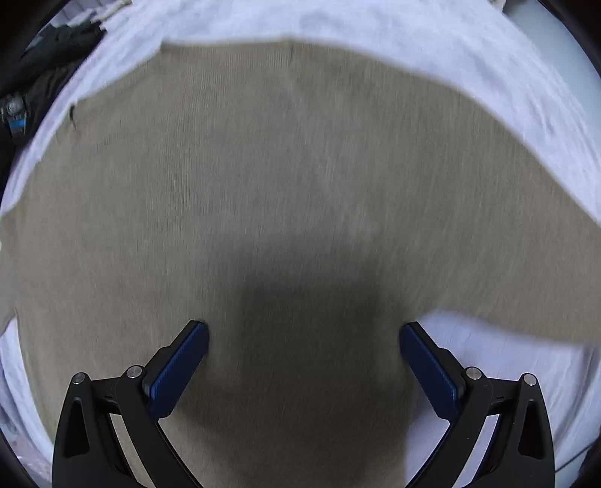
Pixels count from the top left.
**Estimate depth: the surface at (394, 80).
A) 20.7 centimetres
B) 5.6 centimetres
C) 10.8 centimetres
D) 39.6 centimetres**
C)

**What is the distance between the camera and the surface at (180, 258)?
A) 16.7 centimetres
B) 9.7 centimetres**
B)

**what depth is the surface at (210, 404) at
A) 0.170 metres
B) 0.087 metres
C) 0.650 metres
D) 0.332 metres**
B)

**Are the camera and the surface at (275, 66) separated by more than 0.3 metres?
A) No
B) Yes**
A)

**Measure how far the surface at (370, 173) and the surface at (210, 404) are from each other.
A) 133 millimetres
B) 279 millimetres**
A)

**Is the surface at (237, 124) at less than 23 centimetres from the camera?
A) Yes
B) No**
A)

